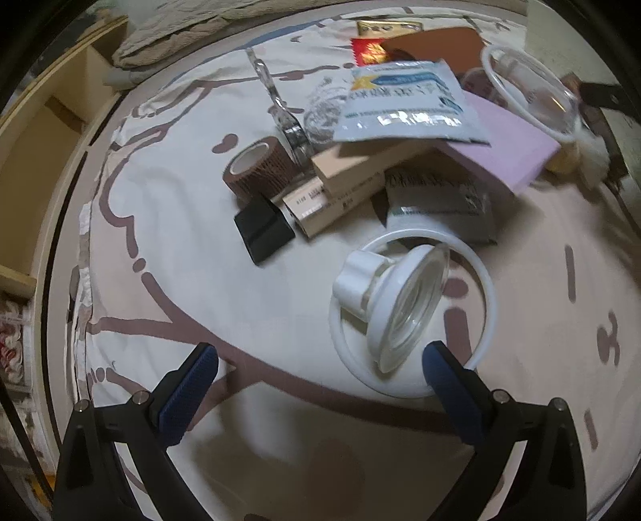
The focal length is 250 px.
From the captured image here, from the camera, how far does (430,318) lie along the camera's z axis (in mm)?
103

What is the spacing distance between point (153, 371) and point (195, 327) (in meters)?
0.045

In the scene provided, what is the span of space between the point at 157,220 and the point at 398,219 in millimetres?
171

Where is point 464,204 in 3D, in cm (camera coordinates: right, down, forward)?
(7.6, -3.7, 11.0)

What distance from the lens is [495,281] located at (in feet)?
0.324

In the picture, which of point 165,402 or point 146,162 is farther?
point 146,162

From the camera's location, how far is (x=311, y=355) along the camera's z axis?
11.2 cm

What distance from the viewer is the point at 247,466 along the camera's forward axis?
0.098 meters

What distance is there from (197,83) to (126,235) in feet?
0.688

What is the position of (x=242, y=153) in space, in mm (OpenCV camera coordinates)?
(-48, -78, 138)

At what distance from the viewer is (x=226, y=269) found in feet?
0.449

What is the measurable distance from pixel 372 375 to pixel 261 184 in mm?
112

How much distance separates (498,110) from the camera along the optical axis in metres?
0.080

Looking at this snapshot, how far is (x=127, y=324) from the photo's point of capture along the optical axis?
0.134 metres

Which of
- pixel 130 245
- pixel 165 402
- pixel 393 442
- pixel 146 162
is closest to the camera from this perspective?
pixel 165 402

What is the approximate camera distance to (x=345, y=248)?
125 millimetres

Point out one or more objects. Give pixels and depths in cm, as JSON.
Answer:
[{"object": "brown tape roll", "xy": [256, 170], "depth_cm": 12.0}, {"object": "black box", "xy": [263, 230], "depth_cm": 11.9}, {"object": "foil sachet", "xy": [405, 104], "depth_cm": 8.4}, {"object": "white cap", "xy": [384, 304], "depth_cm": 7.9}]

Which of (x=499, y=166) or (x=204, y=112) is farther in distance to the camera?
(x=204, y=112)
